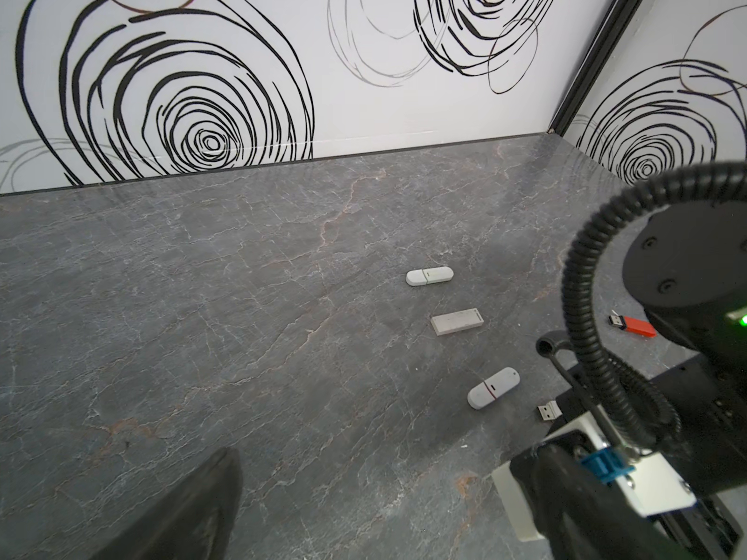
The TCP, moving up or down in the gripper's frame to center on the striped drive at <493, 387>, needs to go 0.12 meters down.
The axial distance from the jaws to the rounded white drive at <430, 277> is 0.26 meters.
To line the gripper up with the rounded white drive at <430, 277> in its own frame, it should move 0.05 meters right and 0.07 meters down.
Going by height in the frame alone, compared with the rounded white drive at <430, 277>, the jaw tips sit lower.
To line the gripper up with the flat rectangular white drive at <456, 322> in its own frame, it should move 0.07 meters right and 0.10 meters down.
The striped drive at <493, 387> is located 0.22 meters from the end effector's fingertips.
